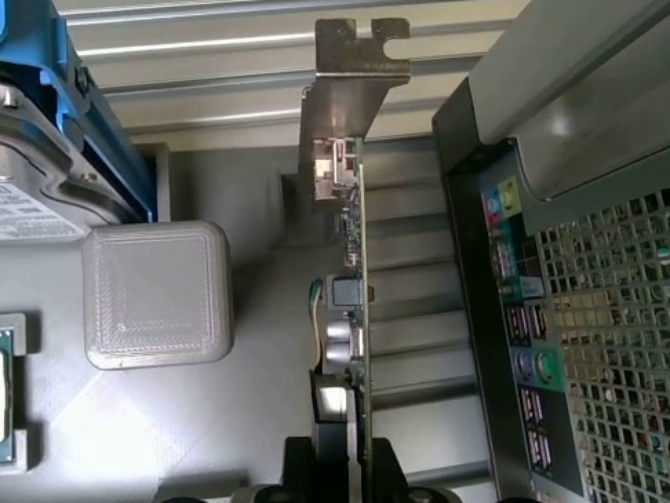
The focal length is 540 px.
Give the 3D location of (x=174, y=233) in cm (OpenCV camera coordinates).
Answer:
(-3.3, -0.4, 10.8)

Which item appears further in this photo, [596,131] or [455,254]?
[455,254]

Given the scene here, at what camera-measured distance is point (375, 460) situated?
0.124 metres

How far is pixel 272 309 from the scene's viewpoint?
249 millimetres

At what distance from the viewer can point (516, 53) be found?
0.624ft

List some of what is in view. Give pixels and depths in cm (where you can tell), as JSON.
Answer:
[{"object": "gpu", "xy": [356, 314], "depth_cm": 13.3}, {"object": "grey parts tray", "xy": [215, 437], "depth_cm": 23.6}, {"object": "grey block", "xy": [157, 294], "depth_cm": 10.6}, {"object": "blue carrier", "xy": [29, 26], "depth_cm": 9.7}, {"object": "silver end bracket", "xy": [353, 66]}]

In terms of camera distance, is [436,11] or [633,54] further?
[436,11]

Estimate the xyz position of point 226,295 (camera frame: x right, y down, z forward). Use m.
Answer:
(-0.022, 0.009, 0.109)

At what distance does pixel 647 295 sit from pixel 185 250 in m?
0.133

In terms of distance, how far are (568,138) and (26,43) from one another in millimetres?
165

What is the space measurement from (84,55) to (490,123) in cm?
19.6

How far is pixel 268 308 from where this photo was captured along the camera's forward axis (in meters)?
0.249

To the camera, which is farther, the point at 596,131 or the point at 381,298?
the point at 381,298

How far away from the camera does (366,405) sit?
0.412 ft

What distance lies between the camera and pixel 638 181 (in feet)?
0.524

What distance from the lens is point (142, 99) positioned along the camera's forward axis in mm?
261

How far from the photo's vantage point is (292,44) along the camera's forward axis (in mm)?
275

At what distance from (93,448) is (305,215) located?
140 millimetres
